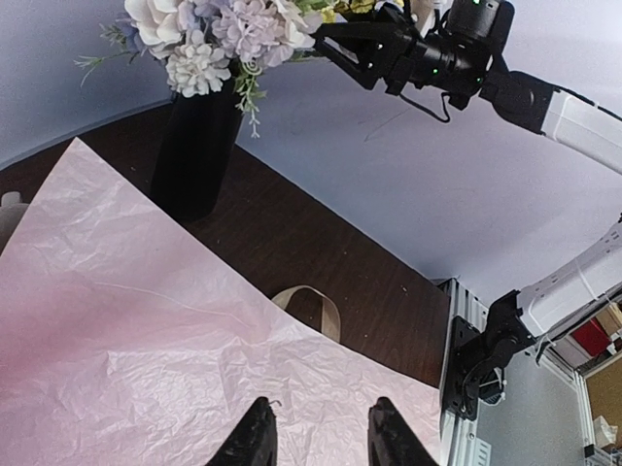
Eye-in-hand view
The in-plane displacement between the gripper axis and the black vase amounts to 14 centimeters to the left and 6 centimeters up.
The approach depth from the fingertips to the beige ribbon near <331, 320> is about 29 centimeters.
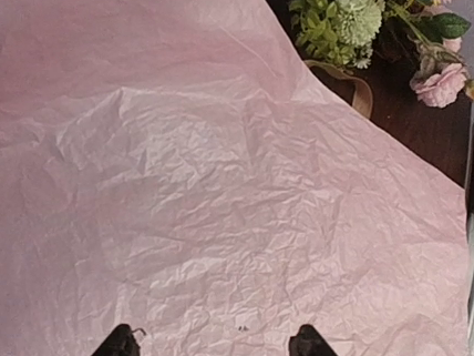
The approach depth from the fingertips to the beige ribbon is about 35 centimeters.
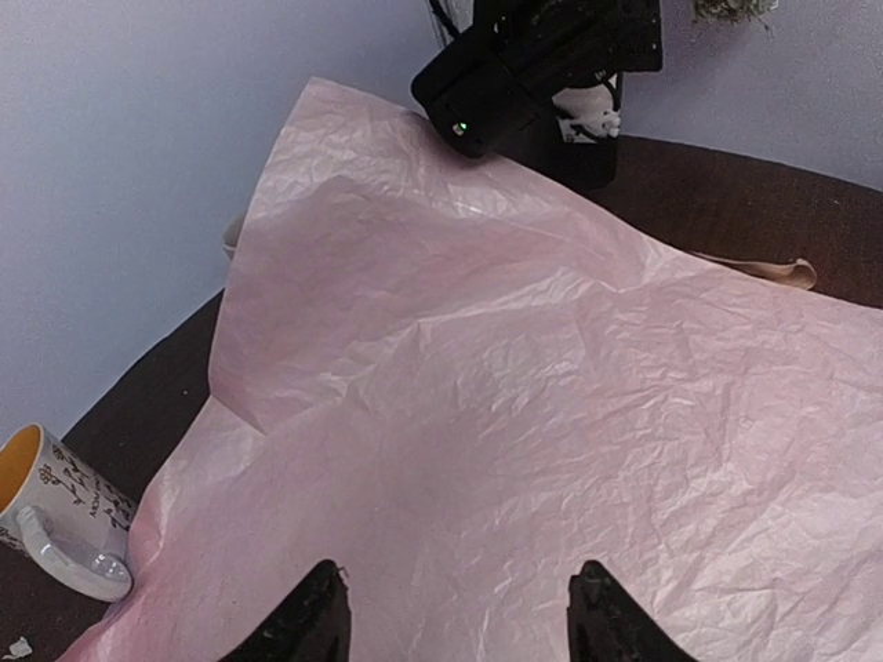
The approach depth from the fingertips to the cream mug is about 8 centimeters.
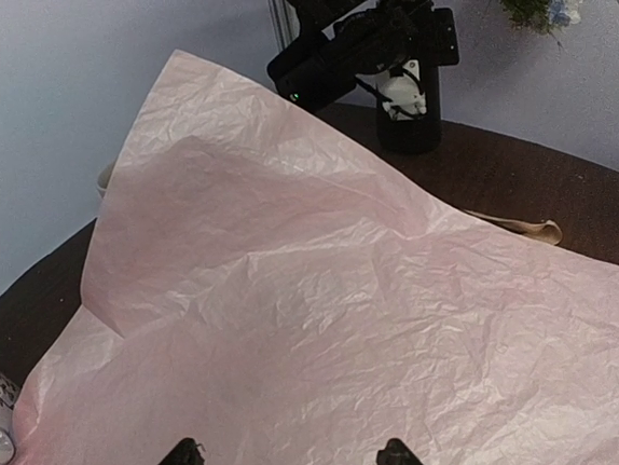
The approach depth from the fingertips to the beige ribbon near <547, 232> is about 25 centimeters.
